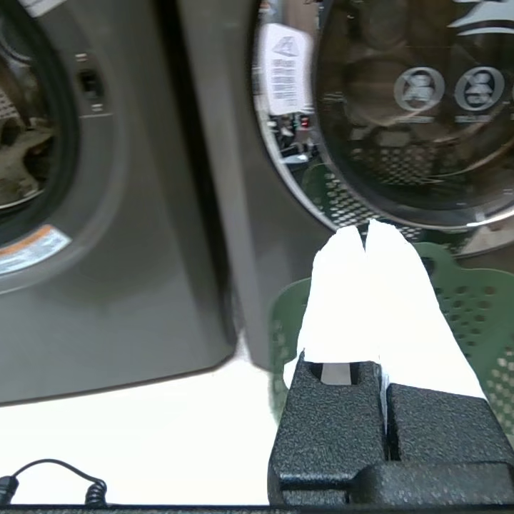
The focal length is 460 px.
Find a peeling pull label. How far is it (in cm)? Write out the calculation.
Position in the image: (284, 41)
Opposite edges: (260, 69), (310, 69)
Apparent size = 310 - 260 = 50 px
True size ≈ 5.5 cm
Distance = focal length * true size / apparent size = 460 * 5.5 / 50 = 50.6 cm
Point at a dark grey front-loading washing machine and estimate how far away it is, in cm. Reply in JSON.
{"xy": [46, 283], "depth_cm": 68.7}
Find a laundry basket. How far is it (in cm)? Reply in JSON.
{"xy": [497, 309], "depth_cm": 70.9}
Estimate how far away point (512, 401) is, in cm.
71.6
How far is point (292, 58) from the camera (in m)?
0.509
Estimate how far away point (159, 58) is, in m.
0.541
